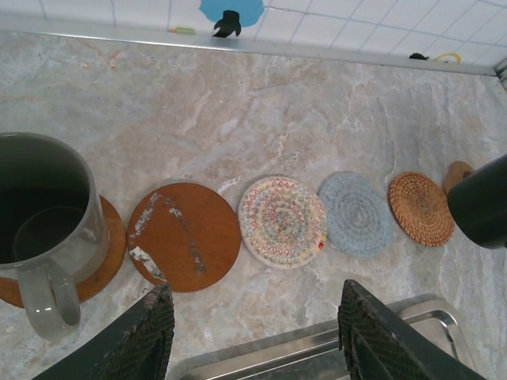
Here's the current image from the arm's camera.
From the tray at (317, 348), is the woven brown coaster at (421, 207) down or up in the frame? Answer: up
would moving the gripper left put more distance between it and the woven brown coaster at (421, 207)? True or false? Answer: true
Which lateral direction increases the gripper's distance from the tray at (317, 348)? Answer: left
